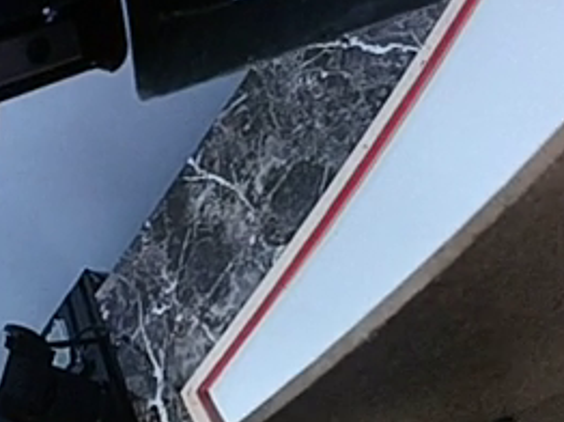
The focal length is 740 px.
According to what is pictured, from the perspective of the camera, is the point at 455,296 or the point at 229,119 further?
the point at 229,119

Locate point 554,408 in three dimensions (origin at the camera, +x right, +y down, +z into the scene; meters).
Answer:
(0.039, 0.029, 0.099)

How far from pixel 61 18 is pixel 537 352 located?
10.8cm

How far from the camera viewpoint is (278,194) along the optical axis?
63.7 centimetres

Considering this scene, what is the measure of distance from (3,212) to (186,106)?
9.25 inches

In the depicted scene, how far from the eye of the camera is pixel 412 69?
1.774 feet

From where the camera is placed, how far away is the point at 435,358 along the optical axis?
0.084 meters

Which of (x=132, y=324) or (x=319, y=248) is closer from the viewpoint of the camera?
(x=319, y=248)

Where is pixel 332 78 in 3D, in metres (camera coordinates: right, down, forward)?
(0.046, -0.117, 0.649)

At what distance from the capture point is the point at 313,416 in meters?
0.084

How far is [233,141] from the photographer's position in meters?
0.734

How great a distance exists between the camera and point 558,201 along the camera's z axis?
75 mm

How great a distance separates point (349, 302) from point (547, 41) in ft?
0.725

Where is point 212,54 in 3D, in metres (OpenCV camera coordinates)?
(-0.012, -0.026, 0.121)

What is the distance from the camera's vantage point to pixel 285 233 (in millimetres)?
607

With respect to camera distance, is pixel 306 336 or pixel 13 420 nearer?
pixel 306 336

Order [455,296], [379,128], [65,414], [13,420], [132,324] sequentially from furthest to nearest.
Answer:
[132,324] > [65,414] > [13,420] > [379,128] > [455,296]

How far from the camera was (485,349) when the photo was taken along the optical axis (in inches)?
3.35

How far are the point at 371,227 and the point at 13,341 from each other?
31.9 cm

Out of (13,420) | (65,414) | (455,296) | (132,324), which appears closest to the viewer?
(455,296)

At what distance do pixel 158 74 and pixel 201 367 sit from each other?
0.473 meters

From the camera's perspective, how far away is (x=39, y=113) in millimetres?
736

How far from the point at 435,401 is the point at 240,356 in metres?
0.490
